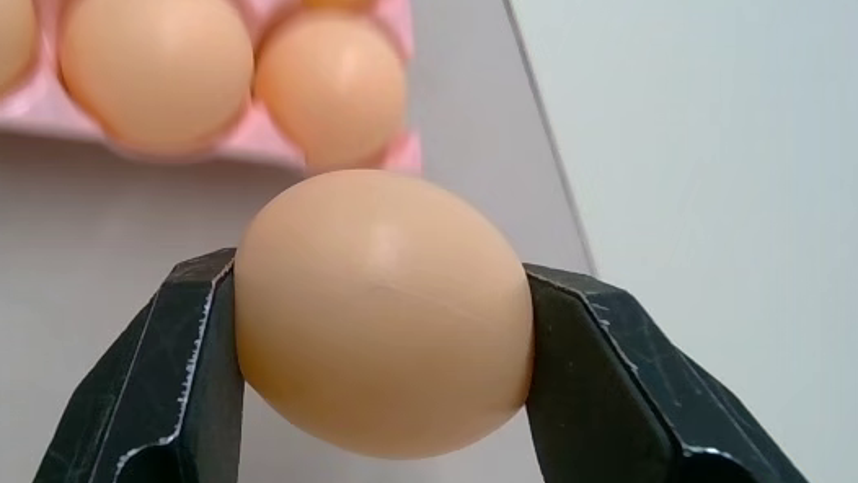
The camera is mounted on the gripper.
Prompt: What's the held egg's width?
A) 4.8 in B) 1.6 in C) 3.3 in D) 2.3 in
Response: B

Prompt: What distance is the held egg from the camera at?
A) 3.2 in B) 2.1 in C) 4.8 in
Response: A

